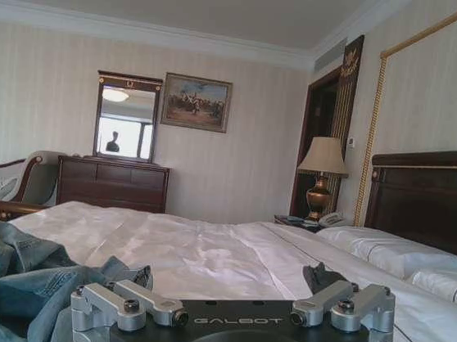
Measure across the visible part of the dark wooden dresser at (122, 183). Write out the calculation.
True size: about 112.3 cm
Endpoints: (59, 178), (166, 188)
Size in pixels = sqrt((166 - 59)^2 + (188 - 178)^2) = 107 px
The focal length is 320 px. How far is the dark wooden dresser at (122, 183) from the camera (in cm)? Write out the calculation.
Distance = focal length * true size / size in pixels = 320 * 112.3 / 107 = 335.9 cm
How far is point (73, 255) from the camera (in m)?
1.024
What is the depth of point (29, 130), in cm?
370.2
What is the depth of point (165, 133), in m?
3.888
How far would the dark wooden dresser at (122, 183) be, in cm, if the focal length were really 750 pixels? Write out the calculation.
Distance = focal length * true size / size in pixels = 750 * 112.3 / 107 = 787.1 cm
